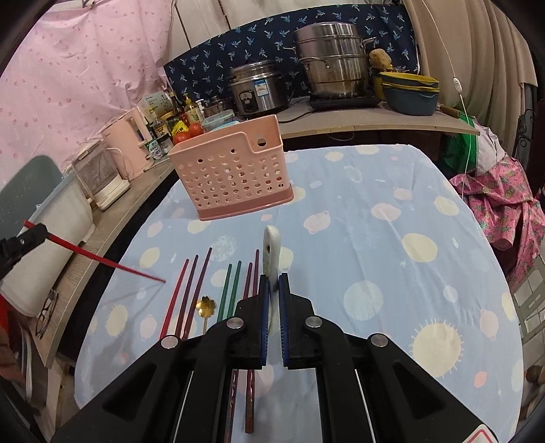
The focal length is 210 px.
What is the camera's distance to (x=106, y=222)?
1.482 feet

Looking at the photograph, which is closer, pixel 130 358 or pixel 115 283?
pixel 130 358

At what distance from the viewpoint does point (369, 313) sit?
197mm

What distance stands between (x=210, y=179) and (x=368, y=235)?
0.260m

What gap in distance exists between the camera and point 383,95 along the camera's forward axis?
27.78 inches

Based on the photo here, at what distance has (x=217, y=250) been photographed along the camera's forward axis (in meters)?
0.323

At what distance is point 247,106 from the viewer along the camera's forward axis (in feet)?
2.661

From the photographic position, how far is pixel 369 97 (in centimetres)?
62.9

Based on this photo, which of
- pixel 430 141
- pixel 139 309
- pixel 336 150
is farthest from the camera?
pixel 430 141

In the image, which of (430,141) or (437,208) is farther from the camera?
(430,141)

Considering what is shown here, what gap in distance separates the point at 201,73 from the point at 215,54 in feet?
0.513

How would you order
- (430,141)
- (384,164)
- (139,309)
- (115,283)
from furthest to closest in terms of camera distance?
(430,141) > (384,164) > (115,283) > (139,309)

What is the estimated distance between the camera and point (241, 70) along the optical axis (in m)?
0.710

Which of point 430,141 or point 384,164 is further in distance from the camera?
point 430,141

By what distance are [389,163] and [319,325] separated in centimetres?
44.2

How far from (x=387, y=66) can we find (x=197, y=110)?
0.971 metres

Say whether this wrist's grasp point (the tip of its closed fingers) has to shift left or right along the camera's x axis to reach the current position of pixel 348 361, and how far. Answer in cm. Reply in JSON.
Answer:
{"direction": "right", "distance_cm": 2.1}

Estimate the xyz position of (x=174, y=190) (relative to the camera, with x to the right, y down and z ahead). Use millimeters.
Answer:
(-268, -104, 521)

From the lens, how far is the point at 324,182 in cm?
39.0

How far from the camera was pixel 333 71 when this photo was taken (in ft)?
1.907

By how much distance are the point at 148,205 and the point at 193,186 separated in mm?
282

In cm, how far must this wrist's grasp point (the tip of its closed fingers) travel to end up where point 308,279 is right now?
13.0

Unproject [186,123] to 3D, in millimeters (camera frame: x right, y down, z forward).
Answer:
(-474, -569, 968)

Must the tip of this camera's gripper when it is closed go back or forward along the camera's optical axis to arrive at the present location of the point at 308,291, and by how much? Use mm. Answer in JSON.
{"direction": "forward", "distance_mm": 108}

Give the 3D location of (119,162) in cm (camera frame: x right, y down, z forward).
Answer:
(-57.1, -24.7, 59.5)

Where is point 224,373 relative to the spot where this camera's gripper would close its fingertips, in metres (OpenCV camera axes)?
(-0.015, 0.004, -0.081)

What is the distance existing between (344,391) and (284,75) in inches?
49.40
